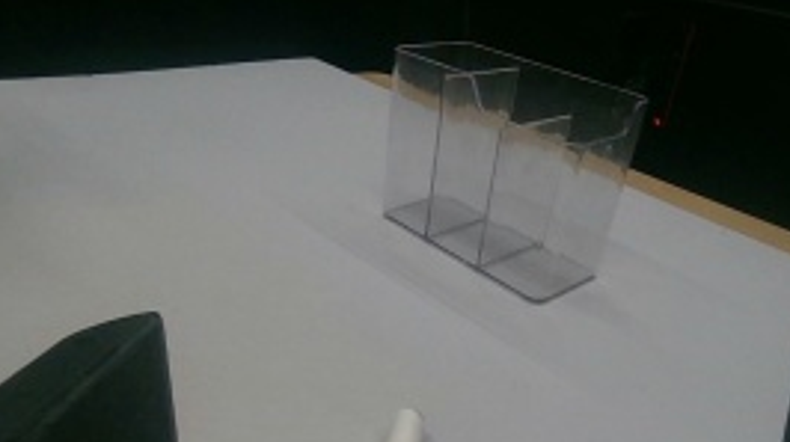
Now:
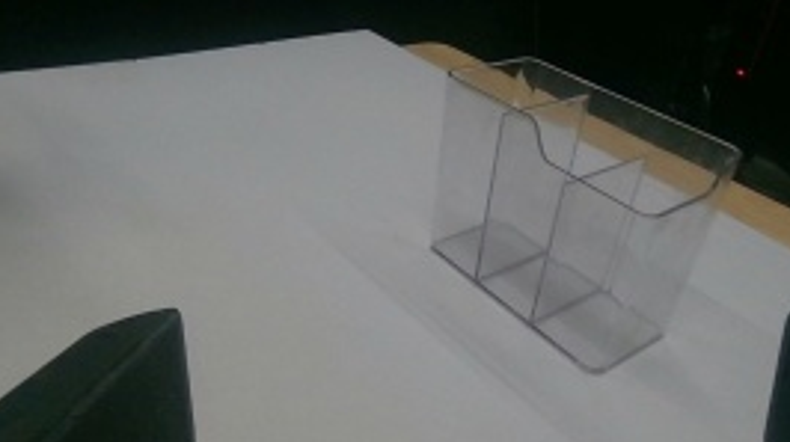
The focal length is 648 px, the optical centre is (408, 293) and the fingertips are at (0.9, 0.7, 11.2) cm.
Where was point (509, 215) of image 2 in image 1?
[452, 190]
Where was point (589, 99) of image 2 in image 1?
[519, 72]
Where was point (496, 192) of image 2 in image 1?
[439, 172]
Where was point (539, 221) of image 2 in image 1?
[478, 194]
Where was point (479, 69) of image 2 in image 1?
[424, 48]
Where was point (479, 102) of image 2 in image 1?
[423, 71]
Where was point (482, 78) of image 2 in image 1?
[426, 53]
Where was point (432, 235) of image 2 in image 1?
[383, 206]
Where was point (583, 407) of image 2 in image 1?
[530, 329]
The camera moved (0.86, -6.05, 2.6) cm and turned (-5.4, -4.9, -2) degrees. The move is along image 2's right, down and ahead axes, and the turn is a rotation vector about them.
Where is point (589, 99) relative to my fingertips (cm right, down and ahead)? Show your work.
Same point in image 1: (519, 72)
Lens distortion: small
With the camera's turn undone = (519, 72) rotated by (5.4, 4.9, 2) degrees = (592, 1)
Shift in y = 1 - 99 = -98 px
Pixels from centre = 1 - 293 = -292 px
Depth = (focal length * move down - pixels from centre * move ahead) / shift = (648 * (-6.05) - (-292) * 2.6) / (-98) = (-3920.4 - (-759.2)) / (-98) = -3161.2 / (-98) = 32.3 cm
Right of the camera = (x - centre x) * depth / focal length = (589 - 408) * 32.3 / 648 = 9.0 cm
Down from the camera = (y - centre y) * depth / focal length = (99 - 293) * 32.3 / 648 = -9.7 cm
From the fingertips = (right, down, depth) - fingertips = (9.0, -9.7, 32.3) - (0.9, 0.7, 11.2) = (8.1, -10.4, 21.1) cm
Would closing now pinch that exact spot? no
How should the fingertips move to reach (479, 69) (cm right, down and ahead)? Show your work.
Same point in image 1: (424, 48)
Lens distortion: small
With the camera's turn undone = (424, 48) rotated by (5.4, 4.9, 2) degrees = (492, -25)
Shift in y = -25 - 69 = -94 px
Pixels from centre = -25 - 293 = -318 px
Depth = (focal length * move down - pixels from centre * move ahead) / shift = (648 * (-6.05) - (-318) * 2.6) / (-94) = (-3920.4 - (-826.8)) / (-94) = -3093.6 / (-94) = 32.9 cm
Right of the camera = (x - centre x) * depth / focal length = (479 - 408) * 32.9 / 648 = 3.6 cm
Down from the camera = (y - centre y) * depth / focal length = (69 - 293) * 32.9 / 648 = -11.4 cm
From the fingertips = (right, down, depth) - fingertips = (3.6, -11.4, 32.9) - (0.9, 0.7, 11.2) = (2.7, -12.1, 21.7) cm
Would closing now pinch that exact spot? no
